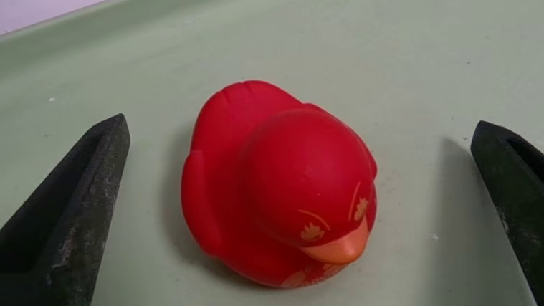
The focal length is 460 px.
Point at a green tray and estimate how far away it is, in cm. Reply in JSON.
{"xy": [508, 5], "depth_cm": 16.5}
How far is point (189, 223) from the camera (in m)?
0.104
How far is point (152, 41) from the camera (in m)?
0.154
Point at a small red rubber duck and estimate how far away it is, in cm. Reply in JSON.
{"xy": [279, 175], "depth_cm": 8.3}
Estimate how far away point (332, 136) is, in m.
0.086
